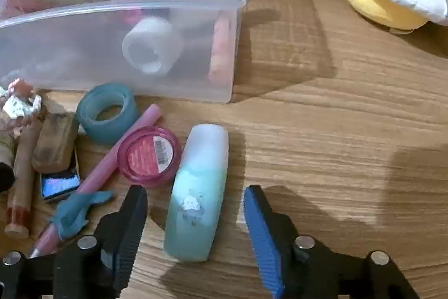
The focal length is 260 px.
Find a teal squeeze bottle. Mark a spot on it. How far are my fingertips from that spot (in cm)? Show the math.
Where the fingertips would meet: at (195, 201), depth: about 12.9 cm
Teal squeeze bottle: at (194, 207), depth: about 11.4 cm
Forward = object depth - fingertip depth = 11.4 - 12.9 = -1.5 cm
Right of the fingertips: about 0.0 cm
Down from the fingertips: about -0.1 cm
Straight-line distance = sqrt(forward^2 + right^2 + down^2) = sqrt((-1.5)^2 + 0.0^2 + (-0.1)^2) = 1.5 cm
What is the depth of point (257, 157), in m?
0.141
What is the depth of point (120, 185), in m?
0.139
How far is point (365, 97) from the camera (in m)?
0.158
